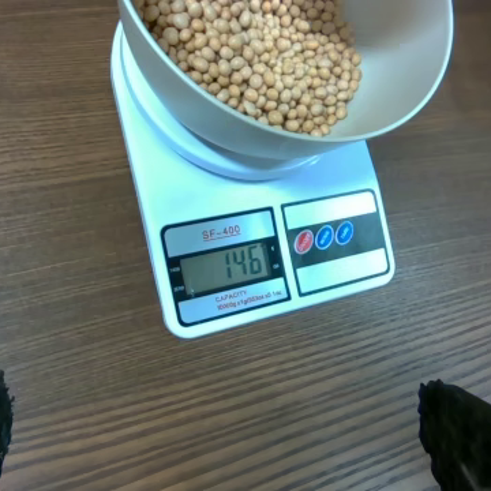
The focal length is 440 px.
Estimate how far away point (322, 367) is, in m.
0.27
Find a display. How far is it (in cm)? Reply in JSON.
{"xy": [217, 270], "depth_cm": 24.6}
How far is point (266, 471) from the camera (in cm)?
25.1
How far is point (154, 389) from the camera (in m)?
0.24
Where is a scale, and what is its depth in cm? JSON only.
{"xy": [269, 240], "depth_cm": 25.7}
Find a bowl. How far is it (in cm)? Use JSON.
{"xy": [403, 27], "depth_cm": 23.9}
